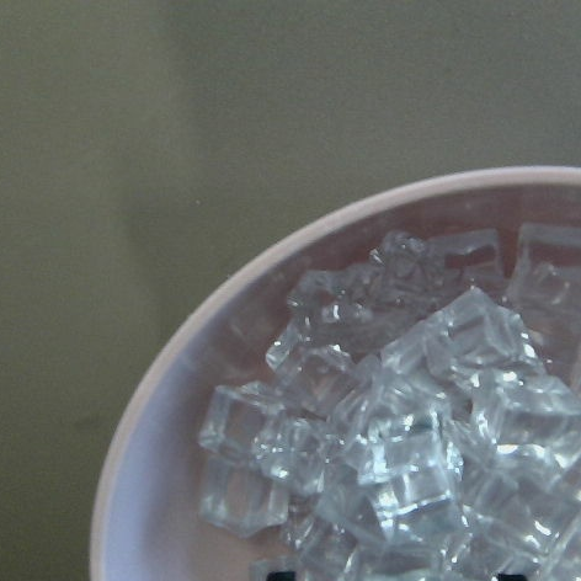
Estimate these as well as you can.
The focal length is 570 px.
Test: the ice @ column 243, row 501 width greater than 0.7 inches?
Yes.
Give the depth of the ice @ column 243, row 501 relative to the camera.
~7.3 inches.
